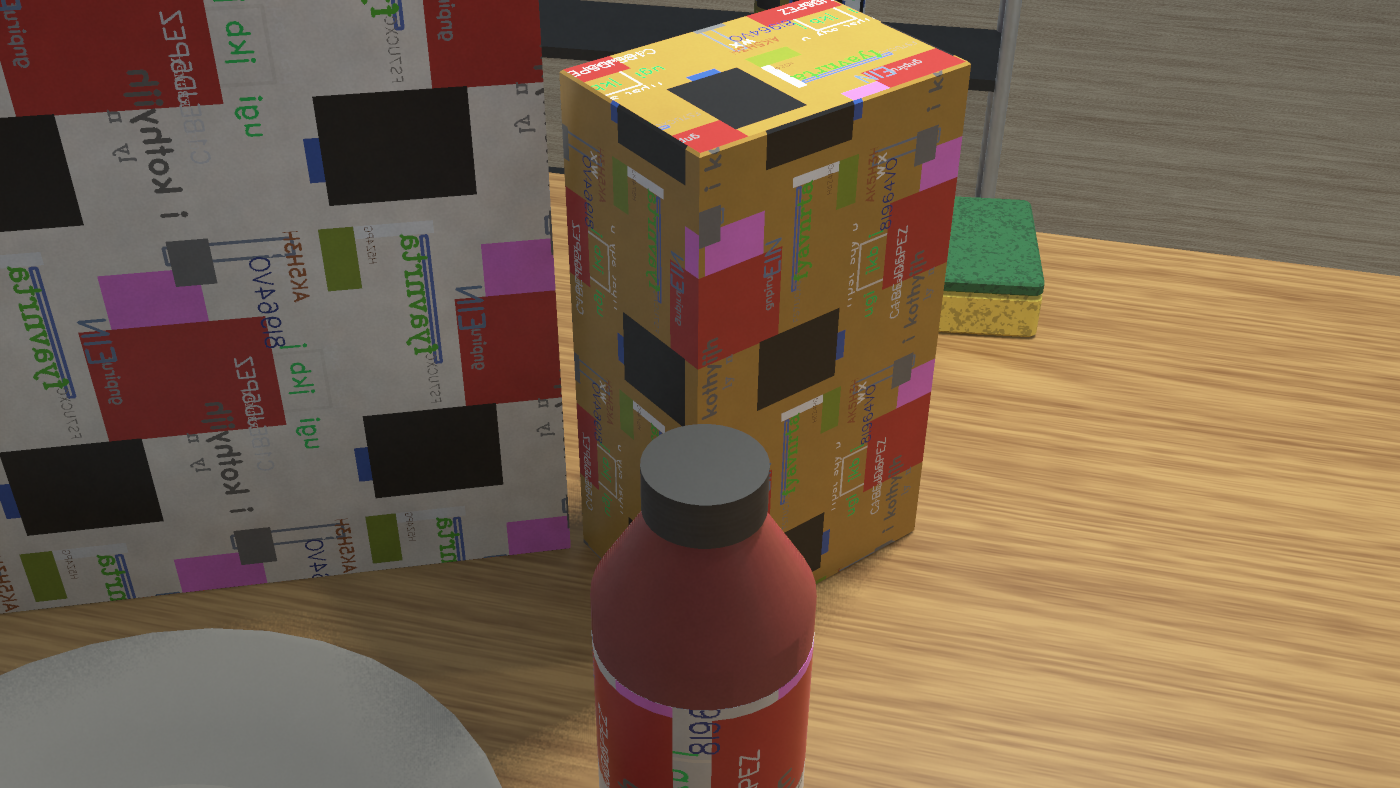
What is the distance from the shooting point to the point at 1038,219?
7.703 ft

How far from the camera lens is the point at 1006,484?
1.782 ft

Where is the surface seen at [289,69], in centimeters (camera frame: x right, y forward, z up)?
(-10.9, 39.6, 8.6)

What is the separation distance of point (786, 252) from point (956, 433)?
18.3cm

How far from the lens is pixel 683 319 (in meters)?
0.41

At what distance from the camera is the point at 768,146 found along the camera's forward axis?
38.5 cm

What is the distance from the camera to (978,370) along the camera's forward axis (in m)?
0.60

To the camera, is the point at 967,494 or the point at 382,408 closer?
the point at 382,408

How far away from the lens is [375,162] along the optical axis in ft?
1.36

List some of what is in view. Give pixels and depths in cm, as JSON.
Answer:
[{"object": "bottle", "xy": [702, 625], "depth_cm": 34.4}]

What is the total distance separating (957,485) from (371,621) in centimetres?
21.2

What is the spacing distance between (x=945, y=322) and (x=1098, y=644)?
0.589ft

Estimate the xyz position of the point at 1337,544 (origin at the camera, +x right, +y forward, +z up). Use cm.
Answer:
(22.1, 51.8, -5.2)

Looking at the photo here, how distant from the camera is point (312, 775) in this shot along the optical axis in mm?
424

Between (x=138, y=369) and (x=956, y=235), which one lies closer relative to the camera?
(x=138, y=369)

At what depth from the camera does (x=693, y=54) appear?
0.42 meters

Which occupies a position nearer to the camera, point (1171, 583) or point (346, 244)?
point (346, 244)

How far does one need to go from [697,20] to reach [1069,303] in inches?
65.08
